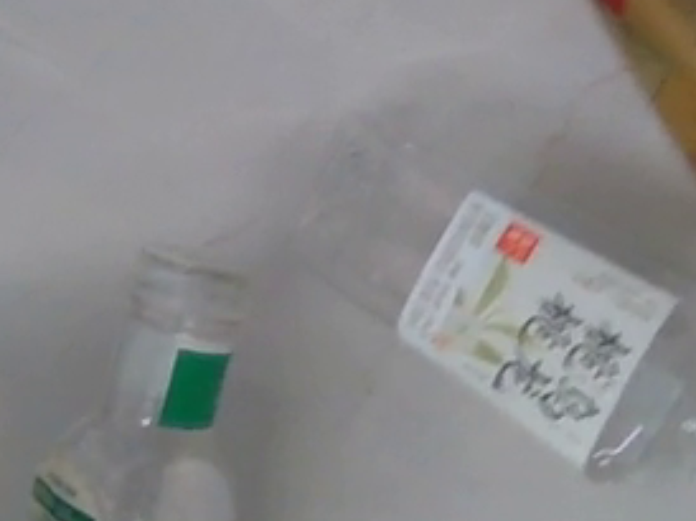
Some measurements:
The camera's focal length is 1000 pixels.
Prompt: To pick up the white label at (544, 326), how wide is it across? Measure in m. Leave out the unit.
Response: 0.077

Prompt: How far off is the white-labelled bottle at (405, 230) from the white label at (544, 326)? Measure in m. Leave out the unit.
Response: 0.112

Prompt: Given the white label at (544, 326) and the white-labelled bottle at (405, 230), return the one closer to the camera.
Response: white label

